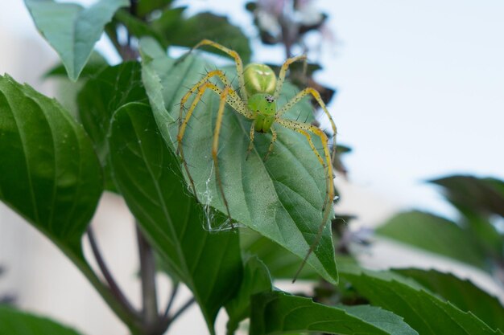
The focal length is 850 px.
**Question:** camera to the large green leaf seen at (x=252, y=179) distance pls
Roughly is fine.
**Answer:** The large green leaf seen at (x=252, y=179) is at a depth of 5in.

**Question:** Which has the lower depth value, the spot at (x=271, y=4) or the spot at (x=138, y=144)?
**Answer:** In the depth comparison of the spot at (x=271, y=4) and the spot at (x=138, y=144), the closer one is the spot at (x=138, y=144).

**Question:** Tell me the distance from the viewpoint to the green spider seen at (x=261, y=118). Roughly is fine.
**Answer:** Along the camera's viewing axis, the green spider seen at (x=261, y=118) is 6in out.

**Question:** So how far away from us is the spot at (x=14, y=134) in this picture? Roughly is fine.
**Answer:** From where the picture was taken, the spot at (x=14, y=134) is about 5in away.

**Question:** How far from the camera would you say the spot at (x=218, y=75) is? Roughly is fine.
**Answer:** The distance from the camera to the spot at (x=218, y=75) is 6in.

